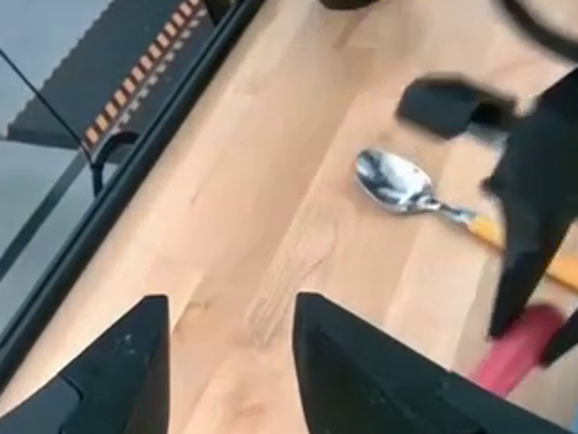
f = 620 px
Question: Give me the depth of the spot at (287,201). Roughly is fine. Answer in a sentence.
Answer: From the viewpoint of this photo, the spot at (287,201) is 20 inches away.

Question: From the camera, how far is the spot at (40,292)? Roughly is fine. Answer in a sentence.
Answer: Seen from the camera, the spot at (40,292) lies at a depth of 19 inches.

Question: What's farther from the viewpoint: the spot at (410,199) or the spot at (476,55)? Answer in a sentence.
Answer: Between the spot at (410,199) and the spot at (476,55), the greater distance from the camera belongs to the spot at (476,55).

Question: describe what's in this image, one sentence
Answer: A wrist or gripper camera view of a wooden table with a yellow-orange-handled metal spoon on it, black gripper fingers at the bottom edge, and another black gripper-like device at the right touching a pinkish-red object.

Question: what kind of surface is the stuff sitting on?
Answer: It's a light wooden tabletop with visible grain.

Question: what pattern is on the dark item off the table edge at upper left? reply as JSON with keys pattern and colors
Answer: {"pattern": "row of short stripes or dashes", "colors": ["orange", "black"]}

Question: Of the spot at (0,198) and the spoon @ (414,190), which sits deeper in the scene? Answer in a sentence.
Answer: Of the spot at (0,198) and the spoon @ (414,190), the camera is farther from the spot at (0,198).

